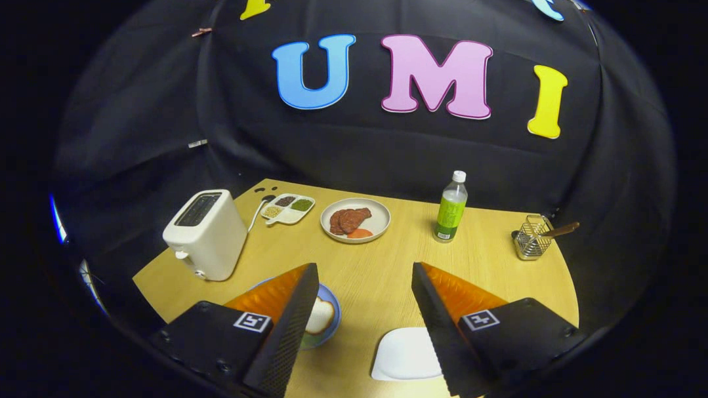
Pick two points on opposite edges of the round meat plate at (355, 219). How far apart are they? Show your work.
Real size ≈ 20.5 cm
Edge pixels: (320, 220), (390, 220)
Size in pixels = 390 - 320 = 70 px
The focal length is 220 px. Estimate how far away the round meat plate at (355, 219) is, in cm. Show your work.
Depth = focal length * real size / size in pixels = 220 * 20.5 / 70 = 64.4 cm
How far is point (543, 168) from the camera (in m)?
0.60
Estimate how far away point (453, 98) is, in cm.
57.5
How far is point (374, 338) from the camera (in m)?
0.29
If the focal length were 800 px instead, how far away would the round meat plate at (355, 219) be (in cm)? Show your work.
Depth = focal length * real size / size in pixels = 800 * 20.5 / 70 = 234.3 cm
